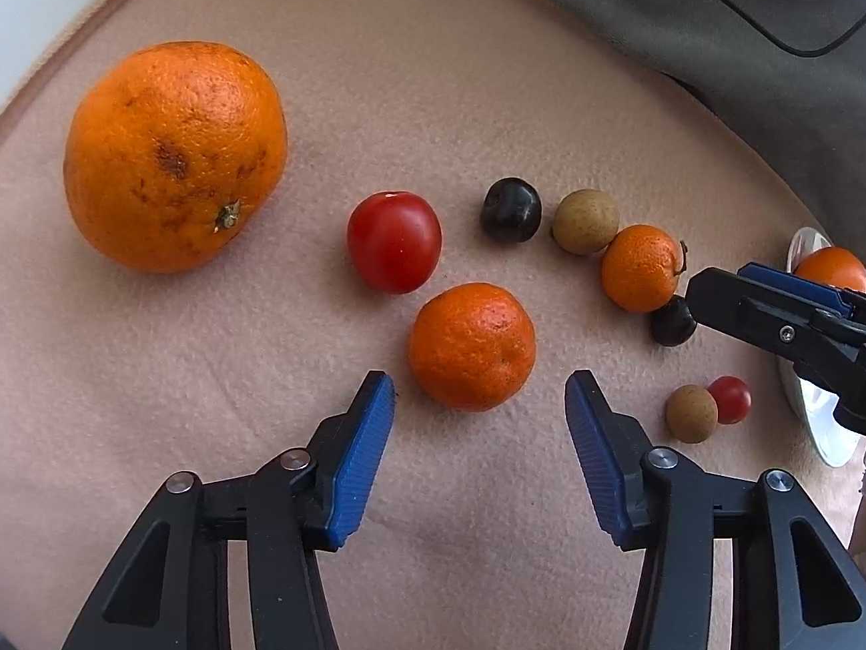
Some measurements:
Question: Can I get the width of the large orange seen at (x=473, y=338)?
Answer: The large orange seen at (x=473, y=338) has a width of 39 millimeters.

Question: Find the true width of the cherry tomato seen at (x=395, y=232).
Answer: The cherry tomato seen at (x=395, y=232) measures 30 millimeters across.

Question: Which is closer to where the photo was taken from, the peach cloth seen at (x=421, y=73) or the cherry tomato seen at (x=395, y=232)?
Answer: When the peach cloth seen at (x=421, y=73) and the cherry tomato seen at (x=395, y=232) are compared by distance to the camera, the closer is the cherry tomato.

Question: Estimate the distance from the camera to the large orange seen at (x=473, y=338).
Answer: Seen from the camera, the large orange seen at (x=473, y=338) lies at a depth of 116 millimeters.

